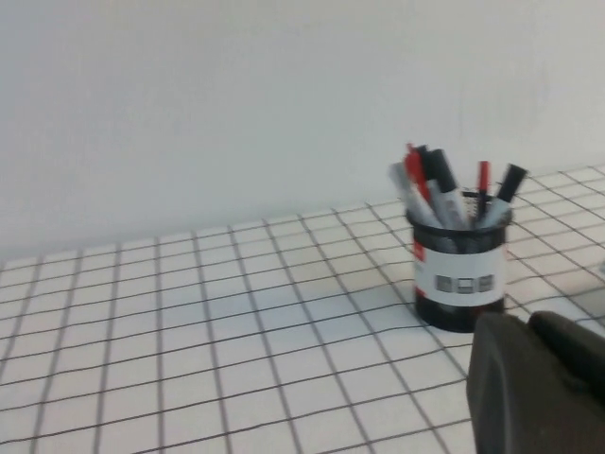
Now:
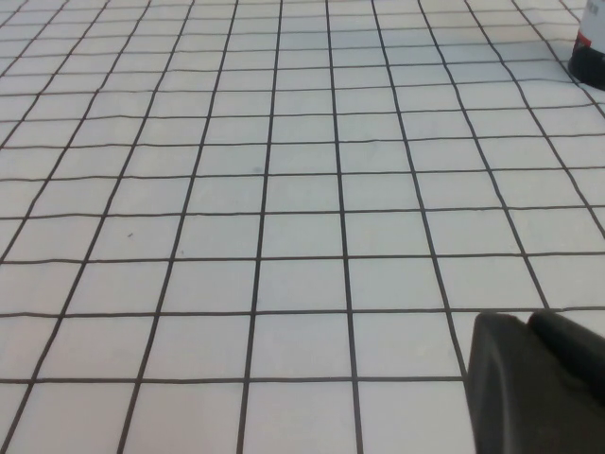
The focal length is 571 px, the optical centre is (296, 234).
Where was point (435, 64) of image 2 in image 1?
[304, 324]
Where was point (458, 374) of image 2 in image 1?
out of view
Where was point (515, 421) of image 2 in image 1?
on the gripper
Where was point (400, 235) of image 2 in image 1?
out of view
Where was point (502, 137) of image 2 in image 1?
[373, 400]
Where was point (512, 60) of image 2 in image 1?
[368, 309]
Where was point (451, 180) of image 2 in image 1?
out of view
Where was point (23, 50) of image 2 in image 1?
out of view
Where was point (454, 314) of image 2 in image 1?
out of view
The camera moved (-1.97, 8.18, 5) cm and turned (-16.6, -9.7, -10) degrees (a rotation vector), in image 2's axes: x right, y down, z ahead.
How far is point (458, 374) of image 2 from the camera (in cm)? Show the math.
Match in image 1: out of view, so can't triangulate
Estimated depth: about 25.9 cm
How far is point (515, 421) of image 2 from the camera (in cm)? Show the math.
Match in image 1: it moves with the camera, so can't triangulate
Estimated depth: about 7.6 cm
